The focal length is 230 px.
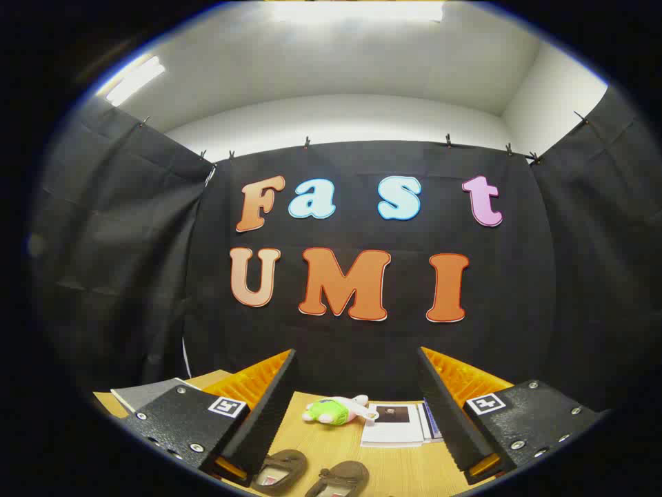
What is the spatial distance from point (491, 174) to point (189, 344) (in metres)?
1.863

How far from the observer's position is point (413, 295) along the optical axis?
0.788 meters

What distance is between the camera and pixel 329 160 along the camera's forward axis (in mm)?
1116

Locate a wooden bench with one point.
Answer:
(393, 466)

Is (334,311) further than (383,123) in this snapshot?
No

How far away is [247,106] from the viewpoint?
2.100m

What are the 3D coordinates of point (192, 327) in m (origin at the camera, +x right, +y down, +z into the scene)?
(-0.780, 0.476, 1.000)

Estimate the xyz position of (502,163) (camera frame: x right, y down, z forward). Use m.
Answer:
(0.850, -0.520, 0.829)

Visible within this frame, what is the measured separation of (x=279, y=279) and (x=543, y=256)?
3.856ft

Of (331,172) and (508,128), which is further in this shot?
(508,128)

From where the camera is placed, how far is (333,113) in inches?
67.06

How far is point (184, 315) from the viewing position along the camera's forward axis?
1013 millimetres

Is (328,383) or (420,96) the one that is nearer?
(328,383)

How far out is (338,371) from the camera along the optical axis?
29.96 inches

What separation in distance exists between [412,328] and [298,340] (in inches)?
17.99

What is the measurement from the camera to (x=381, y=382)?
701 mm

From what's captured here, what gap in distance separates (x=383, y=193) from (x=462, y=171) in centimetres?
41.3

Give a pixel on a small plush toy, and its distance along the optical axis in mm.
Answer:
[336, 410], 453 mm

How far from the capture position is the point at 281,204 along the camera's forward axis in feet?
3.614
